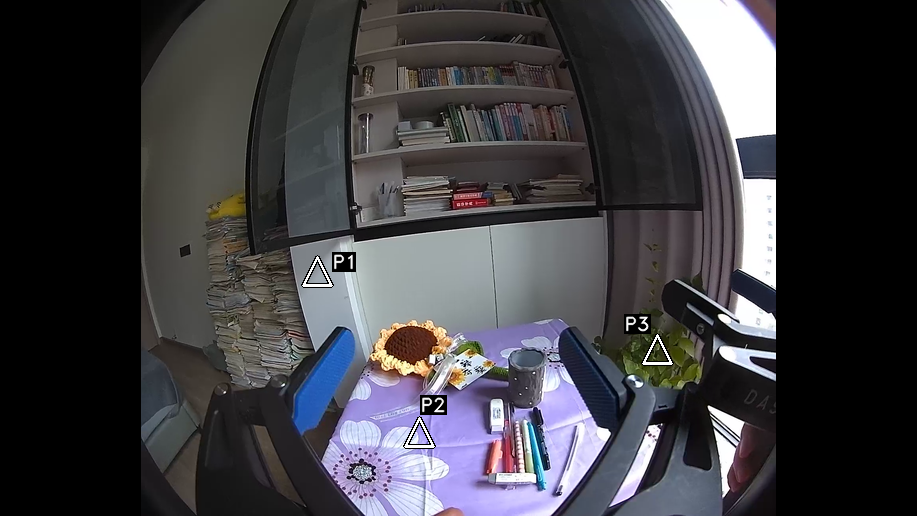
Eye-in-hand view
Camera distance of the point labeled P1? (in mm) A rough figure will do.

approximately 784mm

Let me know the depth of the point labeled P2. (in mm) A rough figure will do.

approximately 337mm

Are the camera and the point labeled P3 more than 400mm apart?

yes

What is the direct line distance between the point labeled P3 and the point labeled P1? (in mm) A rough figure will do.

approximately 1176mm

